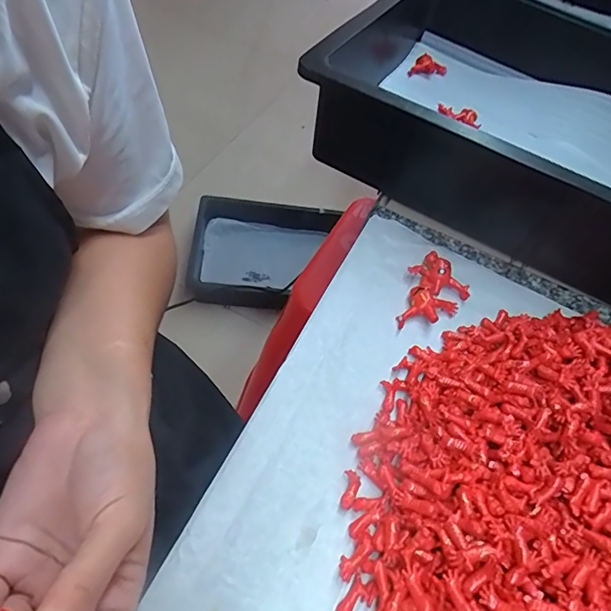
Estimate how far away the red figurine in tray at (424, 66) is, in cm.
56.5
